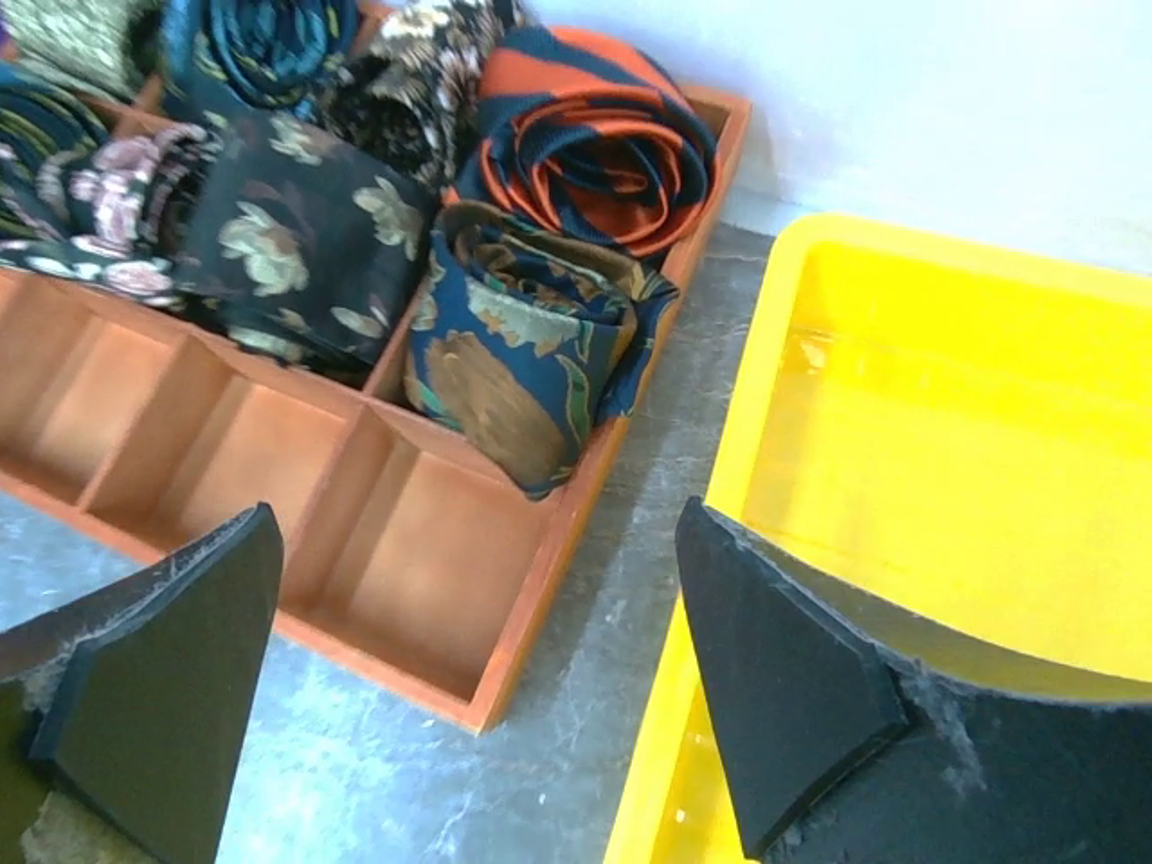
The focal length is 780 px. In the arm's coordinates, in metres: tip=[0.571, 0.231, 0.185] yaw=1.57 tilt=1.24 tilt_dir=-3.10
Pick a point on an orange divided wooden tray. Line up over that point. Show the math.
Orange divided wooden tray: at (159, 452)
Where the gripper would land: (522, 607)
Offset right in the image ≈ -0.151 m
Offset up in the image ≈ 0.068 m
Image right, in the arm's axes = (cos(yaw), sin(yaw)) = (cos(1.57), sin(1.57)) = (0.001, 1.000)
Image up, in the arm's axes = (-sin(yaw), cos(yaw)) = (-1.000, 0.001)
Move = offset right · image right + offset up · image up = -0.151 · (0.001, 1.000) + 0.068 · (-1.000, 0.001) = (-0.068, -0.151) m
Goal = tip + move = (0.571, 0.231) + (-0.068, -0.151) = (0.503, 0.080) m
Length of the move = √((-0.068)² + (-0.151)²) = 0.166 m
Already lined up (within 0.02 m)? 0.166 ≥ 0.02, so no
